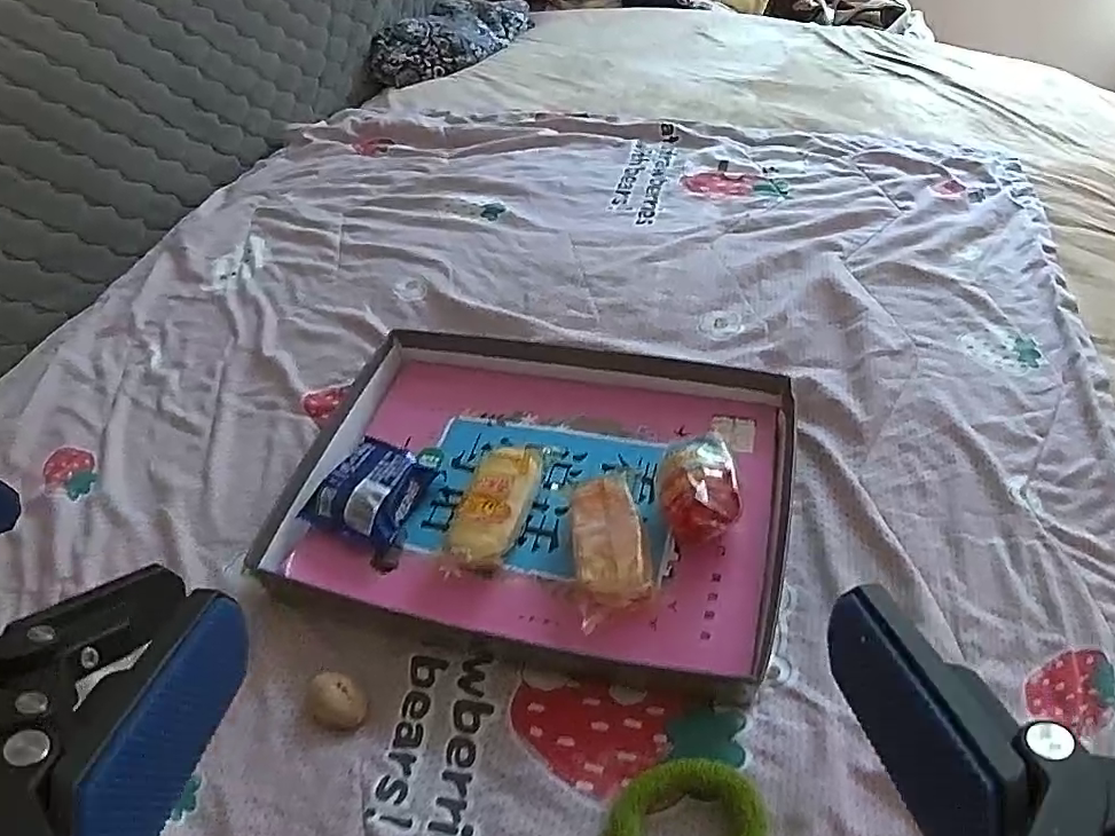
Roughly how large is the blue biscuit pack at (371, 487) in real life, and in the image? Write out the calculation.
Real size: about 6.8 cm
Edge pixels: (343, 533), (398, 446)
Size in the image = sqrt((398 - 343)^2 + (533 - 446)^2) = 103 px
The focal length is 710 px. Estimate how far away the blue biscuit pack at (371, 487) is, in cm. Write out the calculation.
Depth = focal length * real size / size in the image = 710 * 6.8 / 103 = 46.9 cm
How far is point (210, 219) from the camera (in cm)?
75.7
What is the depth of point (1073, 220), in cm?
66.4
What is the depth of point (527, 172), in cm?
78.3
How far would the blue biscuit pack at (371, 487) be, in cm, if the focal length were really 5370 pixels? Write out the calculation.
Depth = focal length * real size / size in the image = 5370 * 6.8 / 103 = 354.5 cm
